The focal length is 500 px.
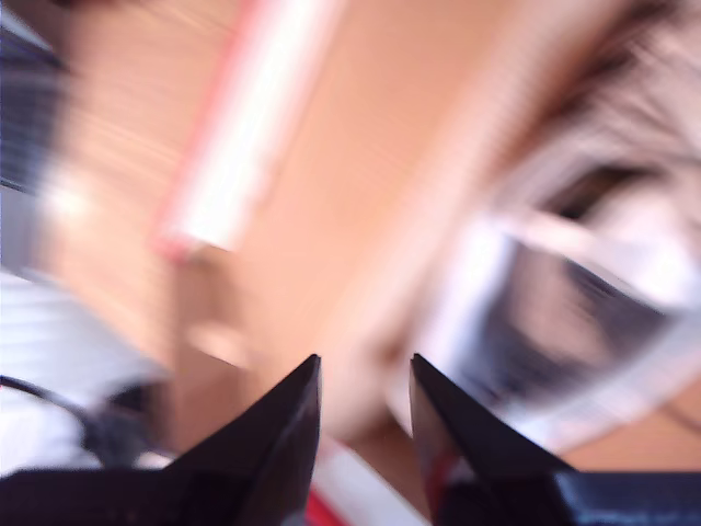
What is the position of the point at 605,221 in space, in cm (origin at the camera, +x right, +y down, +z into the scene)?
(7.5, -1.2, 15.1)

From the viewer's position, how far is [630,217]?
0.147 meters

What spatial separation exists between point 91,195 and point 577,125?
0.445 meters

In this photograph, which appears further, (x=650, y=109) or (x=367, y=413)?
(x=367, y=413)

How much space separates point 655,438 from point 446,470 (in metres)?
0.187

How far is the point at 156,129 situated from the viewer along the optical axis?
42.3 cm

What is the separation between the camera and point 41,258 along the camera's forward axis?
20.33 inches

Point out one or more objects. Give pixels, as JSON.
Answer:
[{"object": "blurred white shoe", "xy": [592, 297]}]

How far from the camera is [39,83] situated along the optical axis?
49.8cm

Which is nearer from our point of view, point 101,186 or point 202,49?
point 202,49

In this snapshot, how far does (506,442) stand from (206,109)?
0.363 m

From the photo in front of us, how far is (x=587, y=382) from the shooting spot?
0.175 metres

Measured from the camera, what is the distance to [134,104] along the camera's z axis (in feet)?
1.442

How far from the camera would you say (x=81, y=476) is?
57 mm

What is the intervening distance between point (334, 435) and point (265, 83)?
0.220 m

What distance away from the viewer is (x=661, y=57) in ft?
0.475

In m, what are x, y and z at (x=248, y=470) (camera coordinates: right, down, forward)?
(-0.017, 0.032, 0.077)
